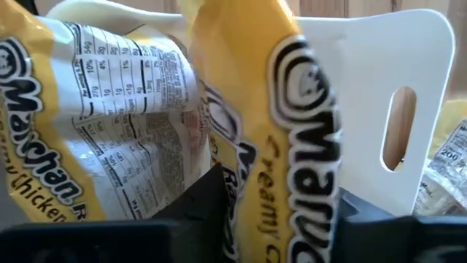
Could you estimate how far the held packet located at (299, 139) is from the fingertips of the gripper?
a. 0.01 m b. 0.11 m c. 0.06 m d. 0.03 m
c. 0.06 m
